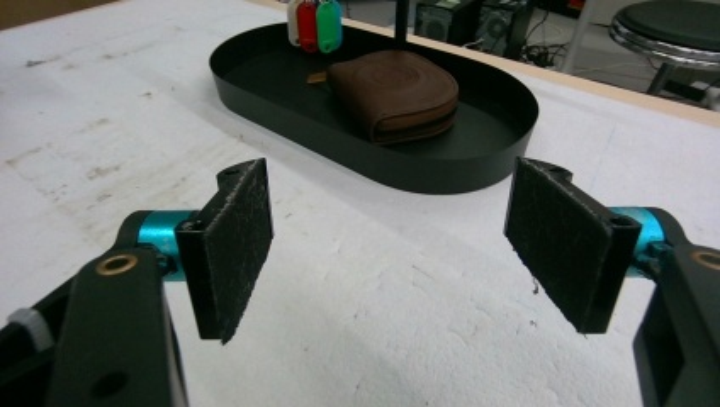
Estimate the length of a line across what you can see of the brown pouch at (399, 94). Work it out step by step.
True size ≈ 9.0 cm
Edge pixels: (343, 103), (458, 86)
Size in pixels = sqrt((458 - 343)^2 + (103 - 86)^2) = 116 px
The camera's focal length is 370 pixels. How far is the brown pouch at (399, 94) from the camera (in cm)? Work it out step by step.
Distance = focal length * true size / size in pixels = 370 * 9.0 / 116 = 28.7 cm
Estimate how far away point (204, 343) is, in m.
0.171
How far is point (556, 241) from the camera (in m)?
0.090
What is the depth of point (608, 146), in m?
0.277
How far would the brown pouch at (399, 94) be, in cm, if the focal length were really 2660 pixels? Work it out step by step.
Distance = focal length * true size / size in pixels = 2660 * 9.0 / 116 = 206.4 cm
